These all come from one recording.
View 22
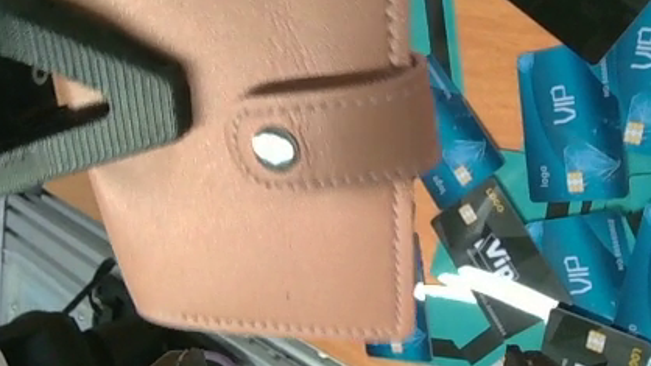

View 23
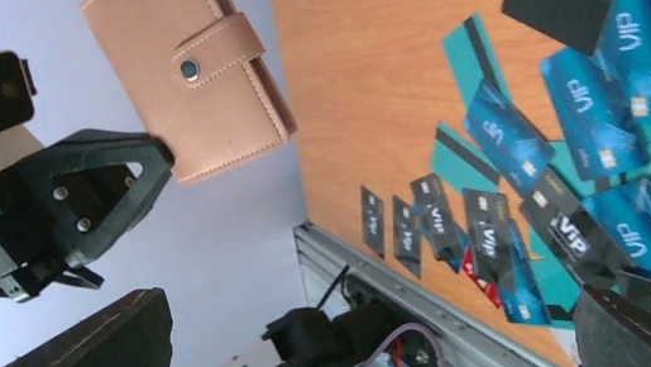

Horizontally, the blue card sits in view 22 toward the right.
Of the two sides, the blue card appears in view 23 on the right.
